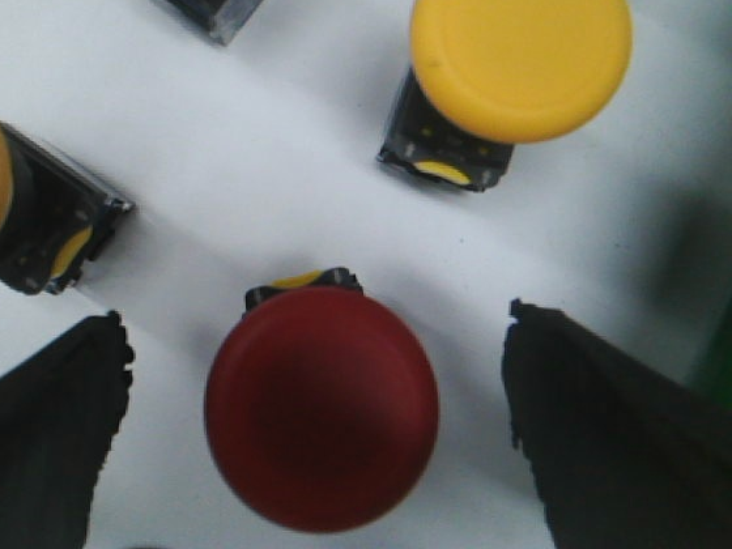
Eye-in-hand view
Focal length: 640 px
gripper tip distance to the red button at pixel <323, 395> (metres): 0.012
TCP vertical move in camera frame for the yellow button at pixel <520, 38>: up
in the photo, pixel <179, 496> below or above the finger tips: below
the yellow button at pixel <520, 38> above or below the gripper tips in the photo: above
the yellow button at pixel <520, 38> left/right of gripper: right
